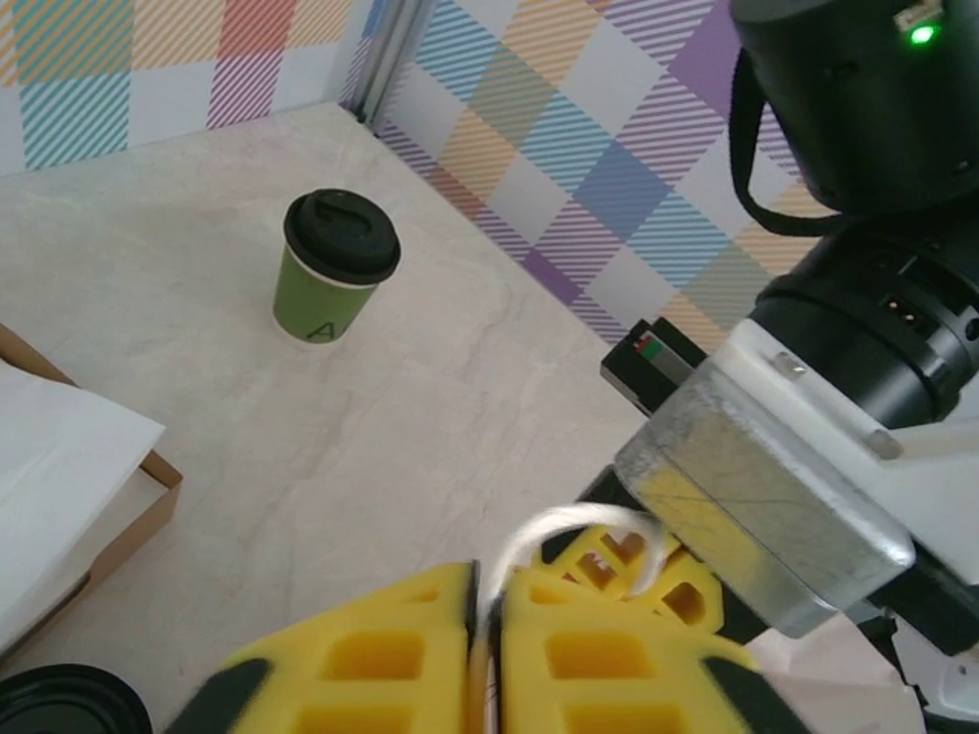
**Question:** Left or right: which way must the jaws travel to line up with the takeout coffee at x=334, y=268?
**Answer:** Left

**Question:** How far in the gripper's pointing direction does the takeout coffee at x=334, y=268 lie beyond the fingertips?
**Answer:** 13.7 in

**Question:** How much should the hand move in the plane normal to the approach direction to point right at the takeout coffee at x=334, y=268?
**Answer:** 4.1 in to the left; 2.0 in down

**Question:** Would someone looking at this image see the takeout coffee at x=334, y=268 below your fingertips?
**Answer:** No

